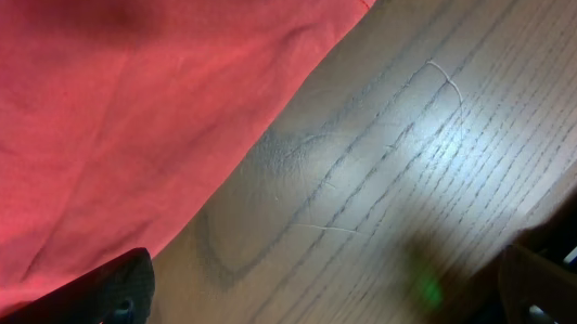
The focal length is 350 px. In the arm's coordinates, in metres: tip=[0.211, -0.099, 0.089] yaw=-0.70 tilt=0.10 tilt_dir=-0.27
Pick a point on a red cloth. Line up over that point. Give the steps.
Red cloth: at (151, 50)
Going straight down, the gripper lands at: (307, 138)
Offset right in the image ~ -0.073 m
Offset up in the image ~ 0.047 m
Image right, in the arm's axes = (cos(yaw), sin(yaw)) = (cos(-0.70), sin(-0.70)) = (0.765, -0.644)
Image up, in the arm's axes = (-sin(yaw), cos(yaw)) = (0.644, 0.765)
Move = offset right * image right + offset up * image up = -0.073 * (0.765, -0.644) + 0.047 * (0.644, 0.765) = (-0.026, 0.083) m
Target = tip + move = (0.211, -0.099) + (-0.026, 0.083) = (0.185, -0.016) m
Length of the move = sqrt((-0.026)**2 + 0.083**2) = 0.087 m
Lined up before the move (within 0.02 m)? 0.087 >= 0.02, so no
